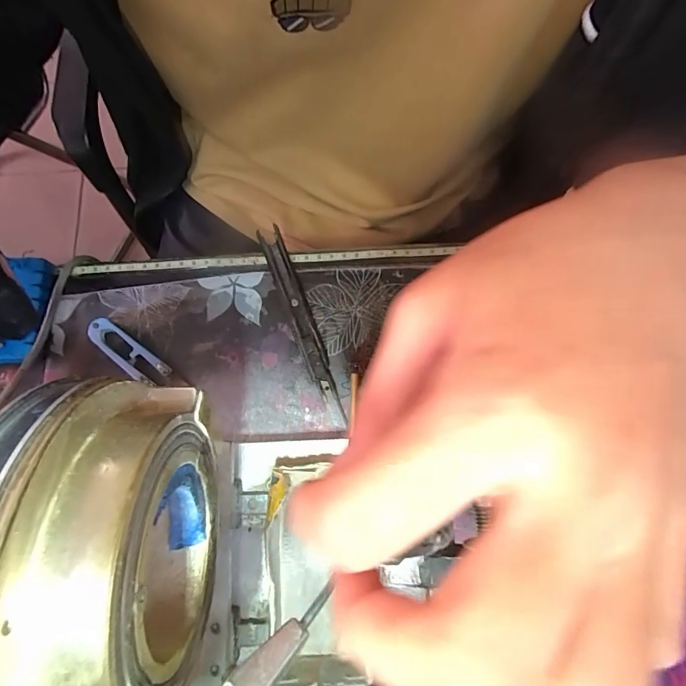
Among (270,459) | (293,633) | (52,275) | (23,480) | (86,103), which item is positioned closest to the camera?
(23,480)

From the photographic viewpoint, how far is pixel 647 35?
20.5 cm

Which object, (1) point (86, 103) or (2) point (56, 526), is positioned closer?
(2) point (56, 526)

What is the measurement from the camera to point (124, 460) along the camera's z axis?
0.115 metres

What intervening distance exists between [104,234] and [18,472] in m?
1.199

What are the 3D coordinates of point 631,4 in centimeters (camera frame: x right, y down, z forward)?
(13.6, -16.0, 20.4)

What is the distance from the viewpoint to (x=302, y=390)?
0.997 ft

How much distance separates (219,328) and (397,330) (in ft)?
0.728

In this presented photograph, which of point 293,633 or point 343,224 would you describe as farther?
point 343,224

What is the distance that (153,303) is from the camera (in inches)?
12.53

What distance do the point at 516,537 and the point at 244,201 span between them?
44.4cm

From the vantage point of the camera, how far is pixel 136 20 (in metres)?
0.280

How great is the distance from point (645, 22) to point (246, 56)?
238 mm

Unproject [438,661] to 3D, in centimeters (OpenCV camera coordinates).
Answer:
(1.6, 5.2, 6.9)

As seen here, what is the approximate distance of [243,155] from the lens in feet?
1.416

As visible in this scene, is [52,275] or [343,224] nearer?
[52,275]

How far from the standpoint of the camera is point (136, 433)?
0.124m

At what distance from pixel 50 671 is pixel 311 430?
8.26 inches

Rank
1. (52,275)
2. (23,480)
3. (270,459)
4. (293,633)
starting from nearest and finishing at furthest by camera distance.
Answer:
1. (23,480)
2. (293,633)
3. (270,459)
4. (52,275)

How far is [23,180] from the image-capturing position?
92.2 cm

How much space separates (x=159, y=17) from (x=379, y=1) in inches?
5.60

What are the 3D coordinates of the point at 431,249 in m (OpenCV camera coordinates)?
(0.070, -0.074, 0.334)

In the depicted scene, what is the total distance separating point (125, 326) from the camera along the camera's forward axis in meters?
0.312
